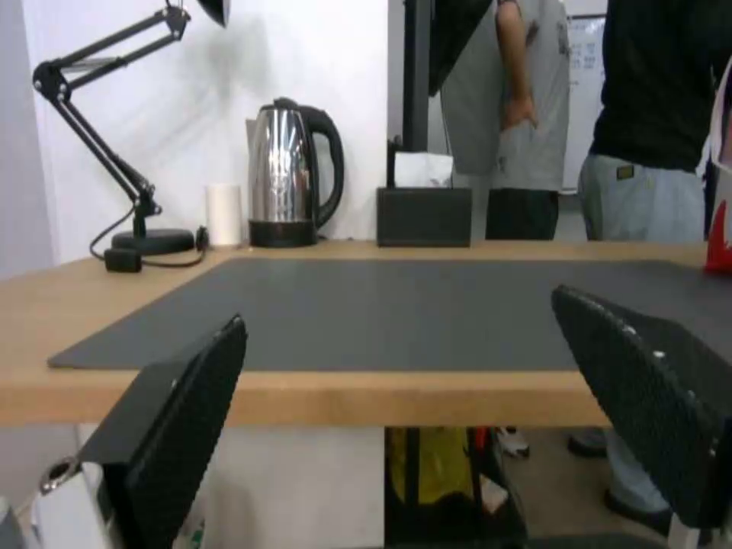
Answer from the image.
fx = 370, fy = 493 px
- far object the spot at 45,273 vs the spot at 348,377: The spot at 45,273.
- the spot at 632,371 depth from viewpoint: 86 millimeters.
- depth to the spot at 196,135: 852 millimeters.
- the spot at 686,441 range from camera: 73 millimeters.
- distance from the spot at 45,273 to the spot at 686,441: 681 millimeters.
- depth at the spot at 310,510: 998 millimeters.
- depth of the spot at 455,479: 1275 millimeters.
